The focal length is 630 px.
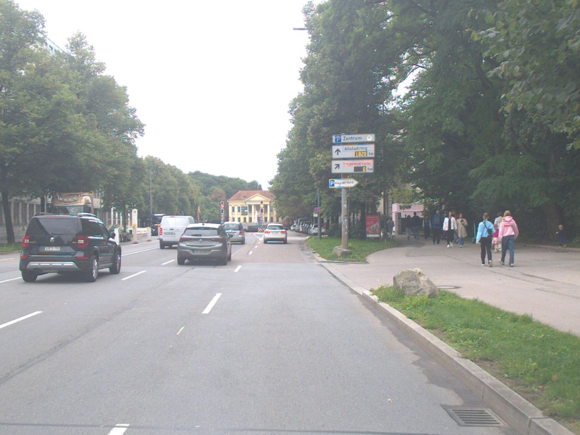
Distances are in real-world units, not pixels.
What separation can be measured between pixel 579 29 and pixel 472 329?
176 inches

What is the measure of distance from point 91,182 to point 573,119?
4796 cm

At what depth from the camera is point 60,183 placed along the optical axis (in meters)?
49.8

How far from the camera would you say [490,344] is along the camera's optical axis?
716cm

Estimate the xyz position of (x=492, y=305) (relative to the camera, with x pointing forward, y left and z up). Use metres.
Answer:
(10.30, -3.28, -1.36)

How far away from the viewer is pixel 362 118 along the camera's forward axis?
3556 centimetres

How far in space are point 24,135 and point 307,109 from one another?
1851 centimetres

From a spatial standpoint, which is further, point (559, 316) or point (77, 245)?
point (77, 245)

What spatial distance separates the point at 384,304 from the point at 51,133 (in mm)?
42136

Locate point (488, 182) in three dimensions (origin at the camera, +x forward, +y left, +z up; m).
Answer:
(29.53, -9.23, 1.58)

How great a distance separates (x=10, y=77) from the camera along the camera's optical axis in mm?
40469

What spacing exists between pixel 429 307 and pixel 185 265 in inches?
592

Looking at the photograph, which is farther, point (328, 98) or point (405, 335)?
point (328, 98)

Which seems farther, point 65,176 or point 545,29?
point 65,176

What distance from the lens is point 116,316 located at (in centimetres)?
1036

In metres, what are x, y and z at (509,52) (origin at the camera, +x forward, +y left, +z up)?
(5.11, -1.76, 1.27)

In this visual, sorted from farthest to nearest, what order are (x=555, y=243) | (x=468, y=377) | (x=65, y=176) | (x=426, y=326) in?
(x=65, y=176), (x=555, y=243), (x=426, y=326), (x=468, y=377)

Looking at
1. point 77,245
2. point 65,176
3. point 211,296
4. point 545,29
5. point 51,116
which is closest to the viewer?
point 545,29

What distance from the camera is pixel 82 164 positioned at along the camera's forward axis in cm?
4724

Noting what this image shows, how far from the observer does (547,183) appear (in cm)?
2917

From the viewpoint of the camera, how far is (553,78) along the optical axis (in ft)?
17.0

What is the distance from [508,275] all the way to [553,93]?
1274cm

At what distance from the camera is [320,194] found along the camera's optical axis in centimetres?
4423
